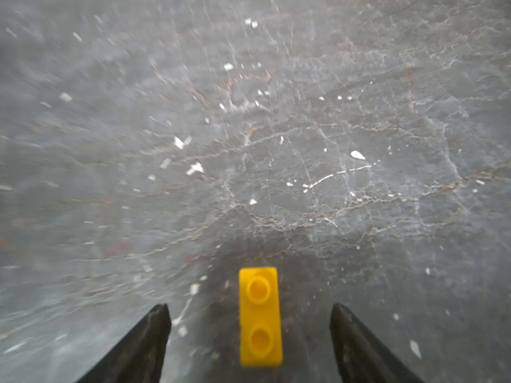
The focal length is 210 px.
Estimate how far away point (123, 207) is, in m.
0.144
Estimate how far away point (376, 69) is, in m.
0.171
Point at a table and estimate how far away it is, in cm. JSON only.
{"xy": [322, 148], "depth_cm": 15.0}
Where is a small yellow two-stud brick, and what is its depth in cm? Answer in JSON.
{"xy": [260, 317], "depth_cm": 8.4}
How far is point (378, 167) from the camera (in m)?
0.144
